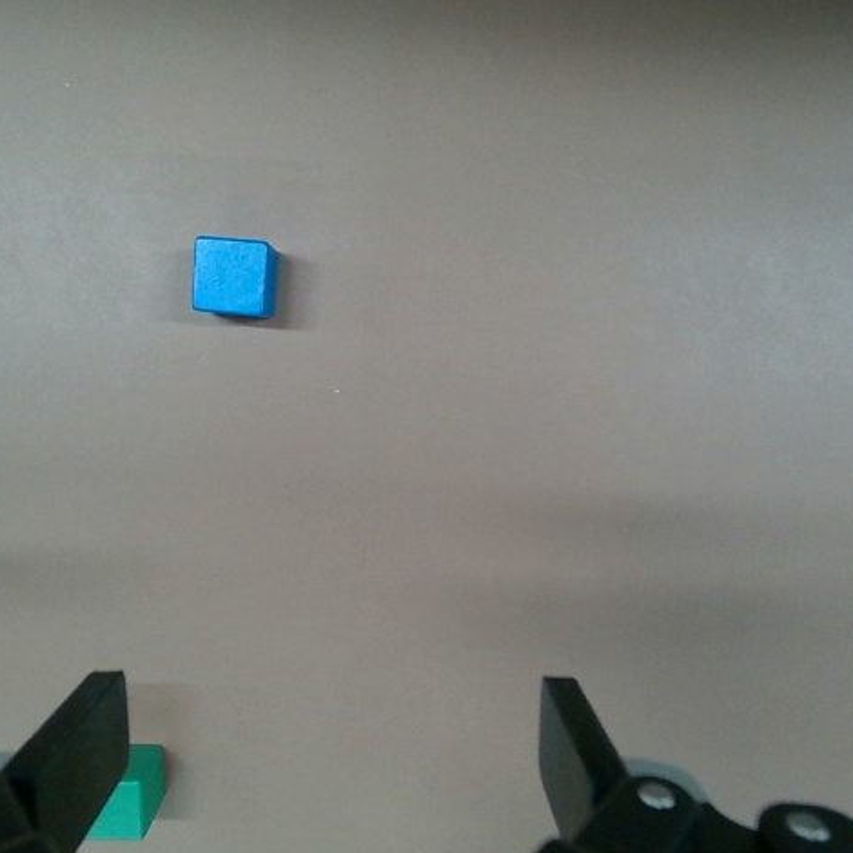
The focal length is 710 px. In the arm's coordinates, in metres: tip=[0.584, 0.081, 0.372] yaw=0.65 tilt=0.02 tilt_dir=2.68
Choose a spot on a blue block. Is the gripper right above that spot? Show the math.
Blue block: at (235, 271)
Spot straight below the gripper: (373, 469)
Offset right in the picture ≈ -0.089 m
Offset up in the picture ≈ 0.143 m
Picture right, in the arm's axes = (cos(yaw), sin(yaw)) = (cos(0.65), sin(0.65)) = (0.796, 0.605)
Picture up, in the arm's axes = (-sin(yaw), cos(yaw)) = (-0.605, 0.796)
Move = offset right × picture right + offset up × picture up = -0.089 × (0.796, 0.605) + 0.143 × (-0.605, 0.796) = (-0.157, 0.060) m
Target = tip + move = (0.584, 0.081) + (-0.157, 0.060) = (0.427, 0.141) m
Distance to move = √((-0.157)² + 0.060²) = 0.168 m
Lined up (within 0.02 m)? 0.168 ≥ 0.02, so no
